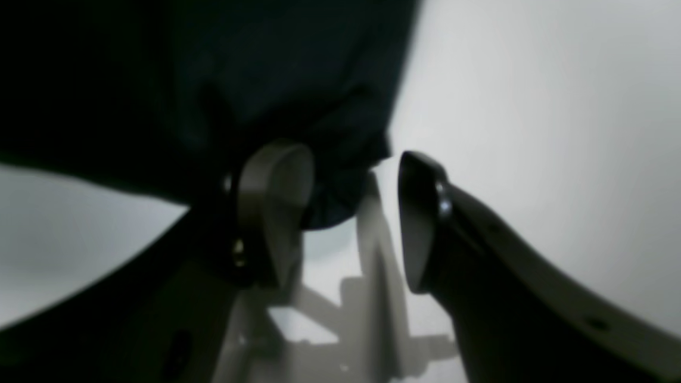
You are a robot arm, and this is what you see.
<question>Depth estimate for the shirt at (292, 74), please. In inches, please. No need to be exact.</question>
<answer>roughly 5 in</answer>
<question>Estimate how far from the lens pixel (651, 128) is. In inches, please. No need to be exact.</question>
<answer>roughly 7 in</answer>
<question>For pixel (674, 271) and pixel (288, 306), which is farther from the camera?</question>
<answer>pixel (674, 271)</answer>
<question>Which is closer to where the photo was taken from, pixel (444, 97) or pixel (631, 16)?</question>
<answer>pixel (444, 97)</answer>
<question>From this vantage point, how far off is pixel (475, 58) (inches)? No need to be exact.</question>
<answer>roughly 6 in</answer>
